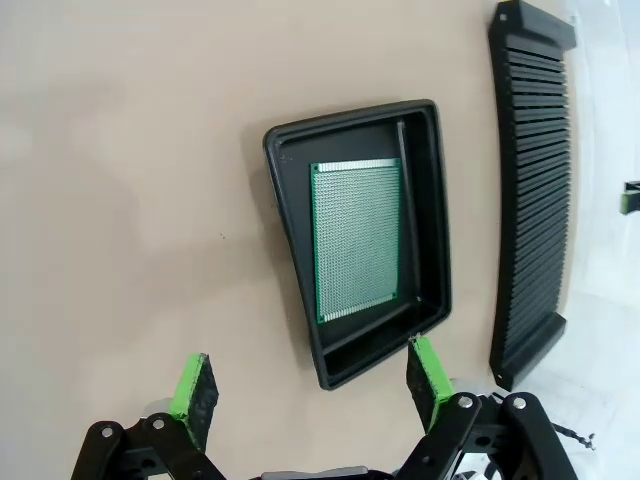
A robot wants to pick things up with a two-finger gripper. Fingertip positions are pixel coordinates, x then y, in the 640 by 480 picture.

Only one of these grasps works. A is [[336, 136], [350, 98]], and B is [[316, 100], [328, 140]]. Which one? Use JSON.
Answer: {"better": "B", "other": "off_balance"}

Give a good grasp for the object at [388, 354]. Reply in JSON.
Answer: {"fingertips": [[355, 89], [365, 137]]}

